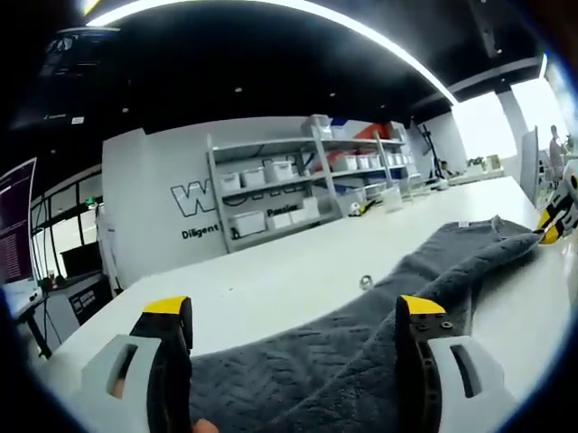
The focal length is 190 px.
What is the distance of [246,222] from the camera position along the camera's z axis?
232.1 centimetres

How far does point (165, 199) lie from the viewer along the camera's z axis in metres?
2.21

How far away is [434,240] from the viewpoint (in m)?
0.34

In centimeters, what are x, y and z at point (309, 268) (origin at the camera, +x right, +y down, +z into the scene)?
(4.2, 13.1, 46.1)

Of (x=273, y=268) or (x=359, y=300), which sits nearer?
(x=359, y=300)

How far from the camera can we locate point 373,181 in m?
3.88

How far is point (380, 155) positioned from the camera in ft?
10.76

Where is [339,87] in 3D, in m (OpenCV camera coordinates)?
(0.796, -2.189, 2.657)

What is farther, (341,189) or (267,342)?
(341,189)

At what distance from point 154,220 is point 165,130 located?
137.2 centimetres

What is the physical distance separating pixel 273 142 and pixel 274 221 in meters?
1.04

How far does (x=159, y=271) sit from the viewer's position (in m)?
2.07

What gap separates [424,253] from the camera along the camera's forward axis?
1.014 feet

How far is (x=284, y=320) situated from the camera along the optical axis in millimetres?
245

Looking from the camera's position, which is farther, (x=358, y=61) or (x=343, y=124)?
(x=343, y=124)

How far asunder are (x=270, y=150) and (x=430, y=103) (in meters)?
4.71

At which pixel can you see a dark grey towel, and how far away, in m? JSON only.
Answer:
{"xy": [361, 338], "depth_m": 0.160}

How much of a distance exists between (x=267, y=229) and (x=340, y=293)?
2193mm

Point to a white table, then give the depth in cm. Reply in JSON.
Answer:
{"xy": [272, 284], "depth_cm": 40.5}
